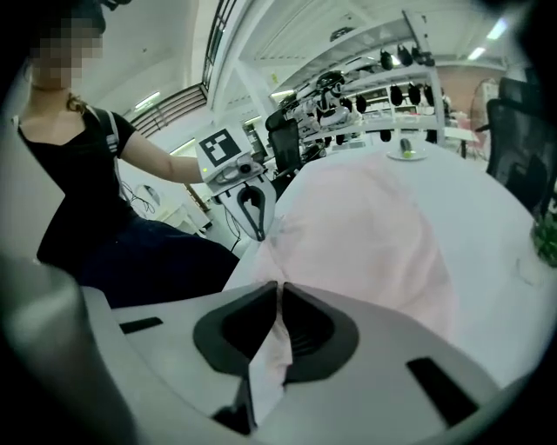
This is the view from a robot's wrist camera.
Depth to the surface at column 283, row 103, please. (Unit: metres) ~1.42 metres
In this picture, how far from the camera is the surface at column 358, row 110? (Unit: metres) ~1.22 metres
The surface at column 172, row 202 — depth? (Unit: metres) ~2.19 metres
distance the surface at column 291, row 107 and the surface at column 358, row 110
(Unit: metres) ~0.86 metres
